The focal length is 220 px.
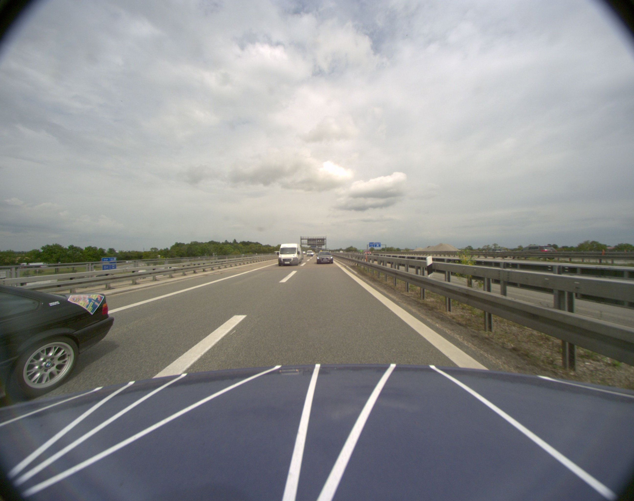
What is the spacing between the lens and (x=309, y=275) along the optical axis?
585 inches

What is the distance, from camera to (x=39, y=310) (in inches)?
112

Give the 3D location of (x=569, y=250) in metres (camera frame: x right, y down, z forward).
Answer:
(25.79, -0.28, 22.84)

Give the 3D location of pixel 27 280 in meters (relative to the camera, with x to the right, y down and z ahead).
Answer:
(-10.03, 0.96, 7.68)

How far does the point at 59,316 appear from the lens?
8.97ft

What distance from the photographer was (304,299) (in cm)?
760

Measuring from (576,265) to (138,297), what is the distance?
1054 inches

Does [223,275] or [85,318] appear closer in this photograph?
[85,318]

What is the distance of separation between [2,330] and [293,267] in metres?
18.7

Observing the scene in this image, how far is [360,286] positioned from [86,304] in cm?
781

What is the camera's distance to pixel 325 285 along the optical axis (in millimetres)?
9621

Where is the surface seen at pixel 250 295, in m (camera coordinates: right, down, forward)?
(-2.60, 1.63, 8.53)

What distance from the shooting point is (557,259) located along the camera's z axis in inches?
828

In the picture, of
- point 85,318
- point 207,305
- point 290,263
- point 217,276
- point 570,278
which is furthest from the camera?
point 290,263

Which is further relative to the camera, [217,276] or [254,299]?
[217,276]

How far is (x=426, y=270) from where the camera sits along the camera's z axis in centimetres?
570

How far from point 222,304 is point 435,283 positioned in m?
8.62

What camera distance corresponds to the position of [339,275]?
13315 millimetres

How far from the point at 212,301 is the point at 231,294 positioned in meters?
1.18

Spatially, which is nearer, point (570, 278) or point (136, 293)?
point (570, 278)

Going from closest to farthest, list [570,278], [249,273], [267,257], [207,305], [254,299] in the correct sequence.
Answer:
[570,278], [207,305], [254,299], [249,273], [267,257]

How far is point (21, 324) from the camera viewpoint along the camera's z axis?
8.36ft

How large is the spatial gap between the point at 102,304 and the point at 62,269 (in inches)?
342
